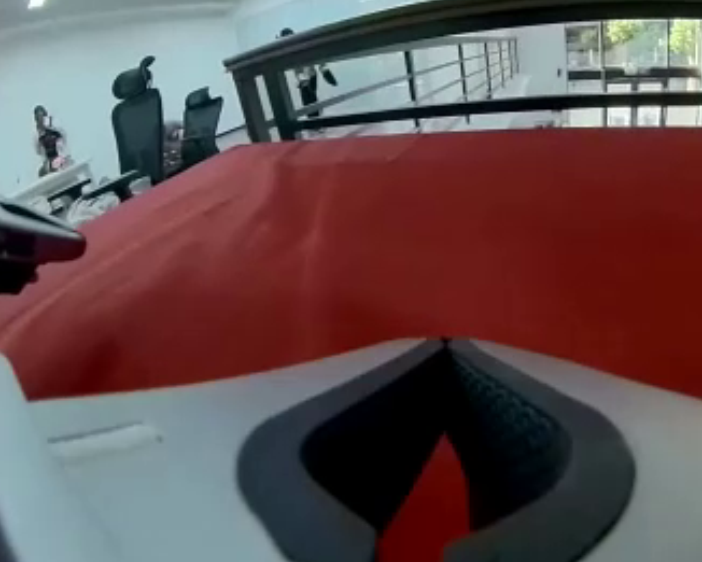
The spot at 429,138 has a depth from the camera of 564 millimetres.
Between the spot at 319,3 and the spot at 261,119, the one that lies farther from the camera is the spot at 319,3.
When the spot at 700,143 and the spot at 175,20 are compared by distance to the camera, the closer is the spot at 700,143.
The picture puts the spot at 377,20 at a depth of 567 millimetres.
